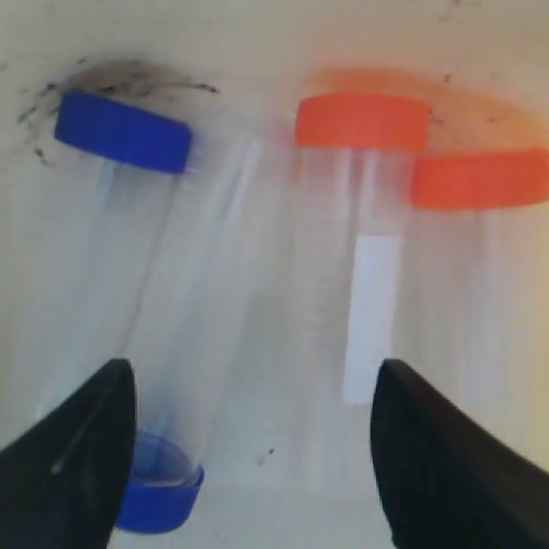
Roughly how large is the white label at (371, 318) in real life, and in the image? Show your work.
Physical size ≈ 5.3 cm
Opposite edges: (363, 404), (379, 235)
Size in pixels = sqrt((379 - 363)^2 + (404 - 235)^2) = 170 px
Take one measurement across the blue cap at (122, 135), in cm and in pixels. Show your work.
Physical size ≈ 1.4 cm
Opposite edges: (115, 160), (132, 108)
Size in pixels = sqrt((132 - 115)^2 + (160 - 108)^2) = 55 px
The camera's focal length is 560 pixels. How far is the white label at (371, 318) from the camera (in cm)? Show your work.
Distance from the camera = focal length * physical size / size in pixels = 560 * 5.3 / 170 = 17.5 cm
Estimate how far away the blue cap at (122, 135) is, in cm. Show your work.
Distance from the camera = focal length * physical size / size in pixels = 560 * 1.4 / 55 = 14.3 cm
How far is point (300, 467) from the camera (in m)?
0.180
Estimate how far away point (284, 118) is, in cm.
16.1
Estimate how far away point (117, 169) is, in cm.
16.7
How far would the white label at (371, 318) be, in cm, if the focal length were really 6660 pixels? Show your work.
Distance from the camera = focal length * physical size / size in pixels = 6660 * 5.3 / 170 = 207.6 cm
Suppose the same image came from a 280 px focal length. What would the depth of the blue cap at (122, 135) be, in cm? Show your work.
Distance from the camera = focal length * physical size / size in pixels = 280 * 1.4 / 55 = 7.1 cm
